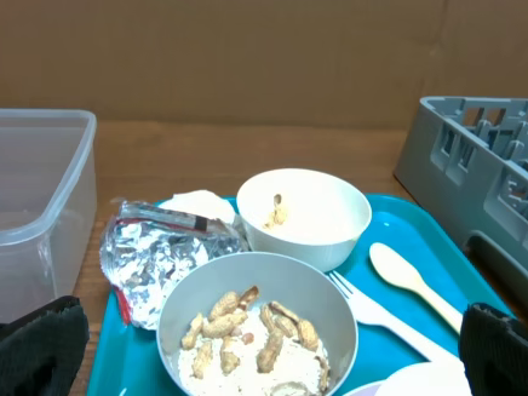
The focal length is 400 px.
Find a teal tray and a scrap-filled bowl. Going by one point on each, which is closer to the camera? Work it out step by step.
Teal tray: pixel (130, 371), depth ≈ 25.1 cm
Scrap-filled bowl: pixel (291, 285), depth ≈ 28.5 cm
Comparison: 25.1 < 28.5
Closer to the camera: teal tray
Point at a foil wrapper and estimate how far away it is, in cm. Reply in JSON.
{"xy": [159, 242], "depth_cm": 28.9}
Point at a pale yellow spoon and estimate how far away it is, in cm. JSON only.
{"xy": [392, 268], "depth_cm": 34.0}
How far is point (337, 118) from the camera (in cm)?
63.4
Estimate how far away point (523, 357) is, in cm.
7.2
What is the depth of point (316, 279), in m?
0.275
